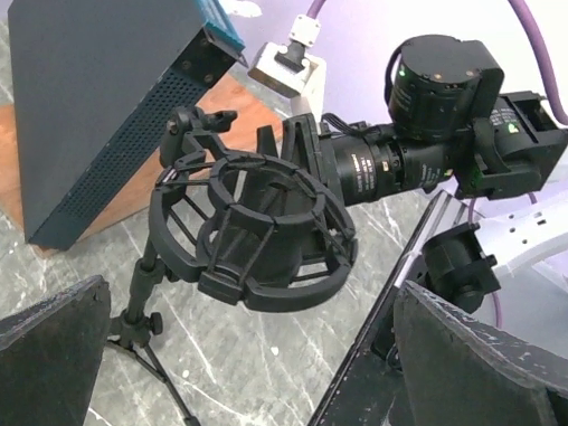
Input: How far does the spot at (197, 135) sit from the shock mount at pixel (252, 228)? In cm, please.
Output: ~8.4cm
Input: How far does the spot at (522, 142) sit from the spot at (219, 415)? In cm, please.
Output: ~36.9cm
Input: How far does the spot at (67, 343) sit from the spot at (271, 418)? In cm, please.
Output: ~42.1cm
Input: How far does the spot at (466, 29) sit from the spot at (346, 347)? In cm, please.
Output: ~48.1cm
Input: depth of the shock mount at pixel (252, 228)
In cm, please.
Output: ~19.2cm
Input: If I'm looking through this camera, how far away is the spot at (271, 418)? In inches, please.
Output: ~19.3in
